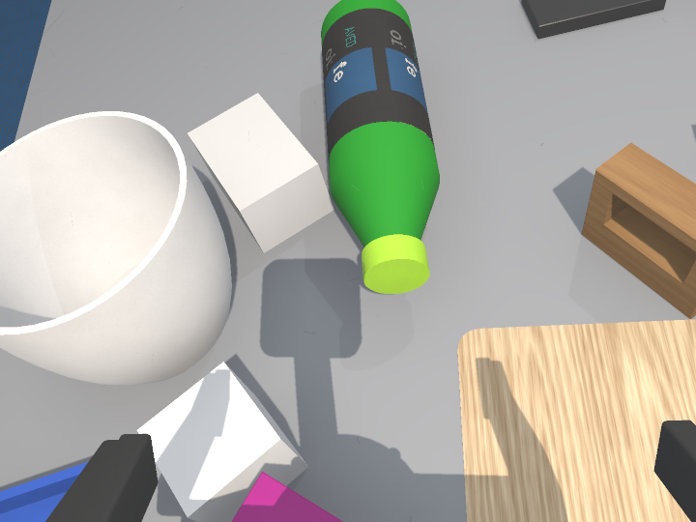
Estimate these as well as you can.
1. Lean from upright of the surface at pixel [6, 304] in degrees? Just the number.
7
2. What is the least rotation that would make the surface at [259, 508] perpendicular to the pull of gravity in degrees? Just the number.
0
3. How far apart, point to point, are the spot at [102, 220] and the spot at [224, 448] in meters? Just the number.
0.153
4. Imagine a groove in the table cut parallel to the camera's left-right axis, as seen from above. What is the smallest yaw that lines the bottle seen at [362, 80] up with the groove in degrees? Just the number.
86
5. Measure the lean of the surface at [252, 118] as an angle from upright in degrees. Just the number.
90
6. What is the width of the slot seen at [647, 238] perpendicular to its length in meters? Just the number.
0.023
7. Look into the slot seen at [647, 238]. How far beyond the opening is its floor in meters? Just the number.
0.016
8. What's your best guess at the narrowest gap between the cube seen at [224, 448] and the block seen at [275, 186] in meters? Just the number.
0.081
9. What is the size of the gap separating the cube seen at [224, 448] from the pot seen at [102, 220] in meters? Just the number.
0.022
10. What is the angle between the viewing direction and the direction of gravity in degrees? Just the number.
34
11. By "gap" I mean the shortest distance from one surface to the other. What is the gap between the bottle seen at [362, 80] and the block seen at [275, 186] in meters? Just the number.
0.004
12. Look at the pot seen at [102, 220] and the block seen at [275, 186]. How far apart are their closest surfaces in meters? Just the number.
0.011
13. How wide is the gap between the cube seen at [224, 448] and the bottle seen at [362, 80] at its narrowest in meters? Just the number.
0.069
